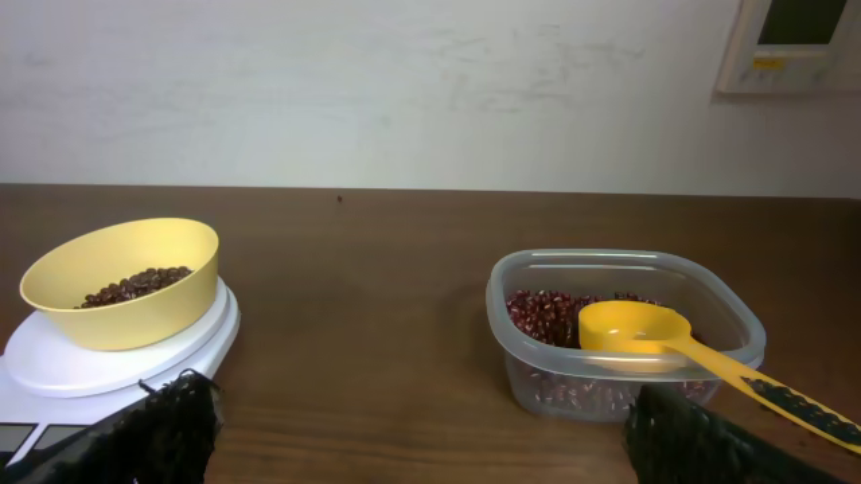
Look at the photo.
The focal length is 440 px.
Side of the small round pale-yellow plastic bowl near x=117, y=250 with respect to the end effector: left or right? Left
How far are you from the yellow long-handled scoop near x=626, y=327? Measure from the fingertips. Approximately 22.2 centimeters
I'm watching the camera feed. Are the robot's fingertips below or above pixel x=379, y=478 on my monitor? Above
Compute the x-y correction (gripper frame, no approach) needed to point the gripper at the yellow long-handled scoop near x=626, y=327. Right: 12.6 centimeters, then down: 9.3 centimeters
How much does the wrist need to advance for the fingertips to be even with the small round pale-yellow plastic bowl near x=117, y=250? Approximately 23.8 centimeters
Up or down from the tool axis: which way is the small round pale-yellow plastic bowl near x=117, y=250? Down
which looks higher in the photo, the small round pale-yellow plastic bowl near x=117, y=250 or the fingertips The small round pale-yellow plastic bowl near x=117, y=250
